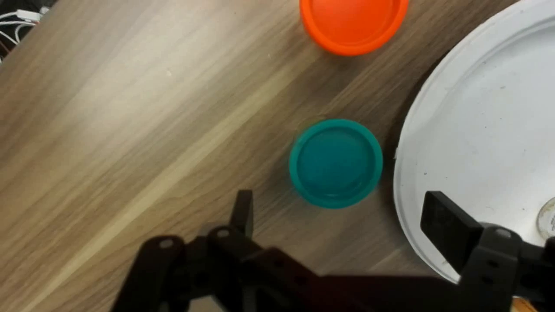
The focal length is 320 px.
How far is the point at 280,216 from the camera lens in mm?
237

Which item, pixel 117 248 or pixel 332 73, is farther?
pixel 117 248

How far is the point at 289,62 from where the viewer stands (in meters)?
0.207

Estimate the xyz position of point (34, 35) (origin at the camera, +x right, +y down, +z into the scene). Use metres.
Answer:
(-0.152, -0.076, 0.197)

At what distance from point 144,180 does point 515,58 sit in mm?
263

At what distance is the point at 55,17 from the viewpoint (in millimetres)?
195

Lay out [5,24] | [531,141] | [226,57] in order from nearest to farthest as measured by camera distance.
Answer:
[226,57] < [531,141] < [5,24]

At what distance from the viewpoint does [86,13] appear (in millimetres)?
195

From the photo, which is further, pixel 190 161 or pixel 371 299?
pixel 190 161

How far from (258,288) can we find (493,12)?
223 millimetres

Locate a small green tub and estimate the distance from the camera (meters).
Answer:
(336, 164), 0.174 meters

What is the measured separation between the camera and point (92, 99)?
0.209 m

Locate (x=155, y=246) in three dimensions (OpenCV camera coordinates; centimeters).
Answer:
(-4.1, 2.9, 10.4)

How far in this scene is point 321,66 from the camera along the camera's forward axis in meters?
0.209

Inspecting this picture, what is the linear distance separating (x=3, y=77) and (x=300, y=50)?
0.191m

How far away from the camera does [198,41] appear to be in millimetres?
202

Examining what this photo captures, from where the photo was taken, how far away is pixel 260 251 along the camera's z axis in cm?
9.7
